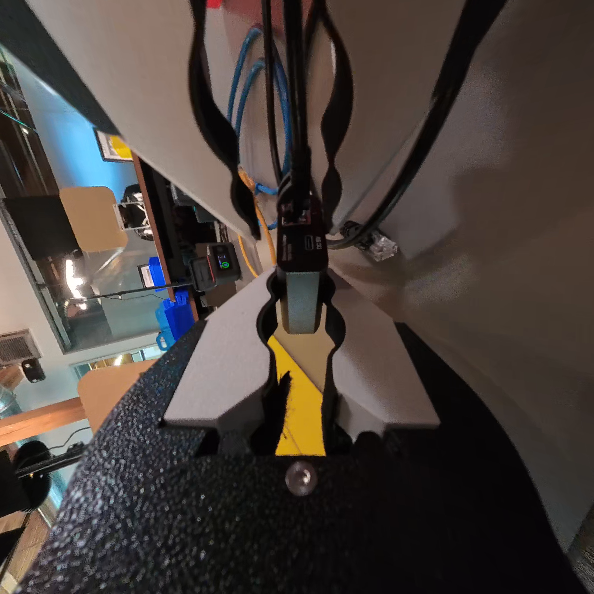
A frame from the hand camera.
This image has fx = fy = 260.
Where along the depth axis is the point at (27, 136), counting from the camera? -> about 112.9 inches
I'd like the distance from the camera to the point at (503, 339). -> about 3.9 inches
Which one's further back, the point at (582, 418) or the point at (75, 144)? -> the point at (75, 144)
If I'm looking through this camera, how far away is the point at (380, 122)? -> about 2.5 inches
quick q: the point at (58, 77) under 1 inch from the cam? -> no
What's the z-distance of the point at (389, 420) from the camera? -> about 2.5 inches
